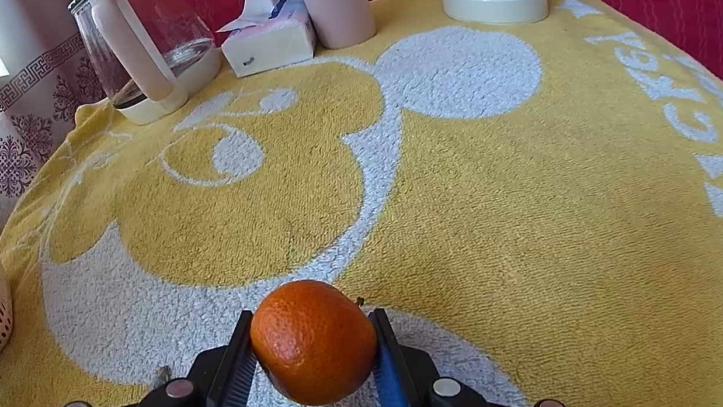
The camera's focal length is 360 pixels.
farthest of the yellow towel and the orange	The yellow towel
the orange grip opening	3.3 centimetres
